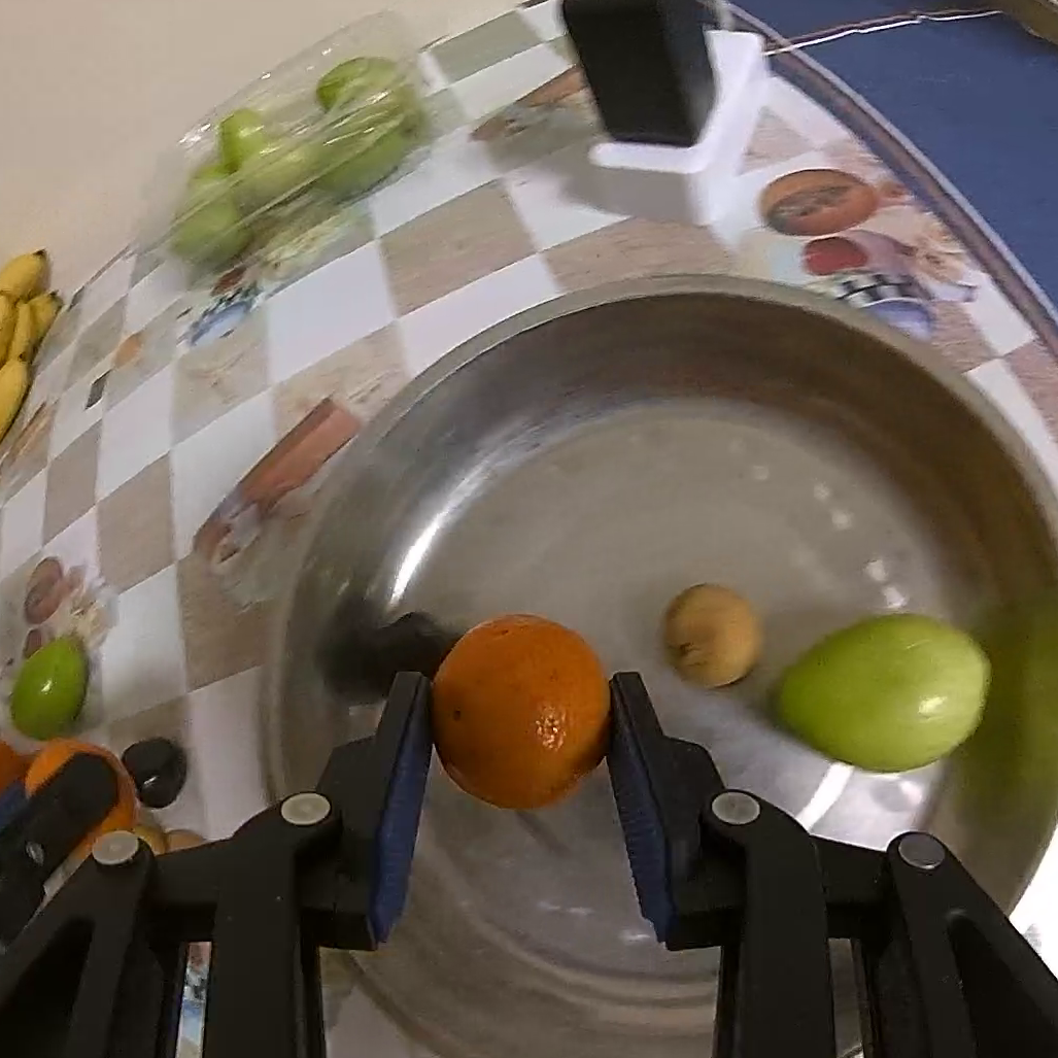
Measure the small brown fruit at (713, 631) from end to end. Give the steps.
Real size ~ 2.6 cm
Edges: (713, 584), (713, 689)
Apparent size = 689 - 584 = 105 px
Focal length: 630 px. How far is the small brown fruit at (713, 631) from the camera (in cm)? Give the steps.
Distance from the camera = focal length * real size / apparent size = 630 * 2.6 / 105 = 15.6 cm
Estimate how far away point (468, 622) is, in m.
0.194
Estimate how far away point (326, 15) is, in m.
0.304
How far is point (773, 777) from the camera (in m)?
0.149
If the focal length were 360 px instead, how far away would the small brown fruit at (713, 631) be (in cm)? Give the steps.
Distance from the camera = focal length * real size / apparent size = 360 * 2.6 / 105 = 8.9 cm
